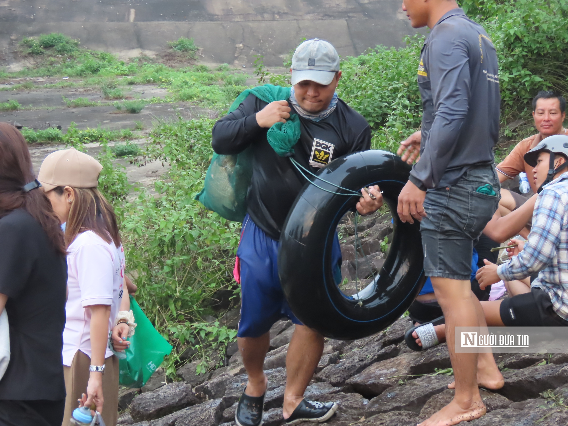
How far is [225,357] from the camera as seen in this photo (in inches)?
211

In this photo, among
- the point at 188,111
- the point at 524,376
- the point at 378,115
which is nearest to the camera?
the point at 524,376

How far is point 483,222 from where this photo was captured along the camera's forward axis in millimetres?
2561

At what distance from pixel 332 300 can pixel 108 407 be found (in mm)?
1157

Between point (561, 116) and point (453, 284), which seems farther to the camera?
point (561, 116)

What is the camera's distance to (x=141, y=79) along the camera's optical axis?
79.5 ft

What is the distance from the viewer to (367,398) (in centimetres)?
350

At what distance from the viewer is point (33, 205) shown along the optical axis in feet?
6.79

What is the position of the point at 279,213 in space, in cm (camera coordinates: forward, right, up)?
(302, -3, 0)

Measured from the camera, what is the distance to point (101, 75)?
83.0 feet

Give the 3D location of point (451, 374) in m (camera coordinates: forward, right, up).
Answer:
(3.21, 0.94, -0.90)

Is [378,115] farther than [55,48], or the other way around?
[55,48]

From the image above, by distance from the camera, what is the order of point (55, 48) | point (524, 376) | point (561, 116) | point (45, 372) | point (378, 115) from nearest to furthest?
point (45, 372) → point (524, 376) → point (561, 116) → point (378, 115) → point (55, 48)

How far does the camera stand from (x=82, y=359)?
8.36ft

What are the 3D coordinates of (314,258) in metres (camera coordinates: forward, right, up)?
(2.70, 0.14, -0.21)

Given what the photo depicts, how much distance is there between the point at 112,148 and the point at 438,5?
11038 millimetres

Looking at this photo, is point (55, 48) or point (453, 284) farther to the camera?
point (55, 48)

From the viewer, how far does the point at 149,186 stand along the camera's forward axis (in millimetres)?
10516

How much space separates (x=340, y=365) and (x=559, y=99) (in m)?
2.80

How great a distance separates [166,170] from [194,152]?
3079mm

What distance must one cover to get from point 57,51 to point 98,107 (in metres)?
10.7

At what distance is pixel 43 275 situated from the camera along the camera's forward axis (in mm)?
2053

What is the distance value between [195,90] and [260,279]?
18.2 meters
